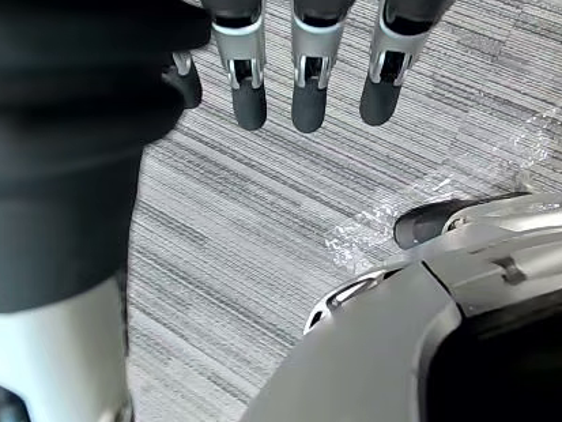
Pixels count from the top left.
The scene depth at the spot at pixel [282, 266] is 631 mm.
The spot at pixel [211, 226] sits 659 mm from the camera.
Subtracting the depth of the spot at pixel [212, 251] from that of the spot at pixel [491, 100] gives -143 mm.
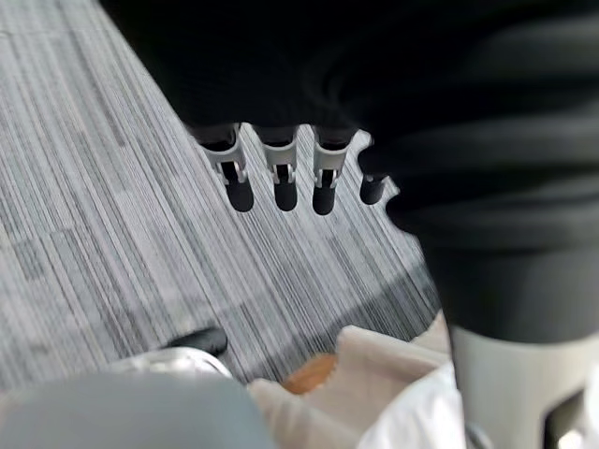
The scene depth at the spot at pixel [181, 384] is 167 mm.
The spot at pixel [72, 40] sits 613 mm from the camera.
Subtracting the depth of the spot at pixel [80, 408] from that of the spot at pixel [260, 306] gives 469 mm.
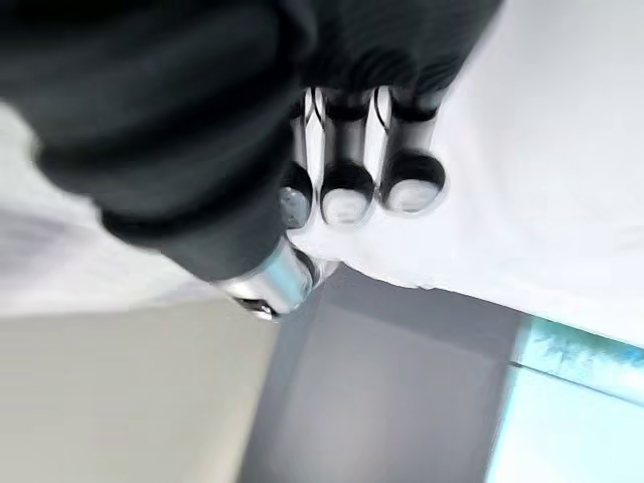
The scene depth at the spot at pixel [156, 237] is 73 mm.
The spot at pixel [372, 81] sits 78 mm from the camera.
